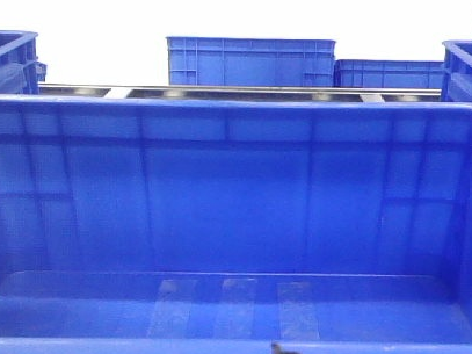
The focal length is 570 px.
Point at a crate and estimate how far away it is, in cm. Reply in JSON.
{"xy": [200, 60], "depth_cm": 147.5}
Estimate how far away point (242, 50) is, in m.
1.469
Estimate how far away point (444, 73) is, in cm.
73.2
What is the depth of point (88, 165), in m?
0.473
